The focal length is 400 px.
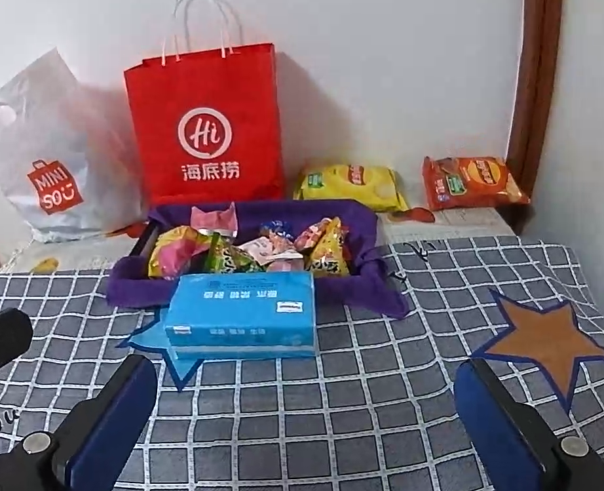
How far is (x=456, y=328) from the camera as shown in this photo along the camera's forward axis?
1.435 feet

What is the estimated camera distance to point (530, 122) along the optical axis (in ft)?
2.164

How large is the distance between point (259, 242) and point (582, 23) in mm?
628

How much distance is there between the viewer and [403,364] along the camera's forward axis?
0.405m

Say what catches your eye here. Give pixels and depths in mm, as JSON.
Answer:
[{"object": "red paper bag", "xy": [206, 124], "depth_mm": 585}, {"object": "orange chip bag", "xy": [475, 185], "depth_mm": 674}, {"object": "checked tablecloth", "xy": [331, 432], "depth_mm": 332}, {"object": "purple cloth-lined tray", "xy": [131, 286], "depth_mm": 476}, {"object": "yellow chip bag", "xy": [354, 185], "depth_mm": 675}, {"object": "white MINISO plastic bag", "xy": [56, 170], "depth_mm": 561}]

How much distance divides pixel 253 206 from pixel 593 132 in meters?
0.570

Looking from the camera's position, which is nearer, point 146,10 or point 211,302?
point 211,302

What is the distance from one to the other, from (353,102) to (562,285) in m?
0.458

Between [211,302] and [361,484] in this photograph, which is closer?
[361,484]

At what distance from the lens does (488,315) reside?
0.450 metres

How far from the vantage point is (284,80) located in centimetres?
64.9

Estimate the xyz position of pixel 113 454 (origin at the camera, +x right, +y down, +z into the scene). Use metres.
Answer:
(-0.045, 0.050, 0.080)

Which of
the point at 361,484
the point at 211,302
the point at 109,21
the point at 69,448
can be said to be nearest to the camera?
the point at 69,448

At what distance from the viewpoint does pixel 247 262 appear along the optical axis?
0.513 meters

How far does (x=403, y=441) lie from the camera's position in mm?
323

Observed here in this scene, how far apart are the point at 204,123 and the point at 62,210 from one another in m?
0.288

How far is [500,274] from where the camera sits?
51.4cm

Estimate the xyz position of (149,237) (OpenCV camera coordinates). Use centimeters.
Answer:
(-23.7, -1.3, 60.0)
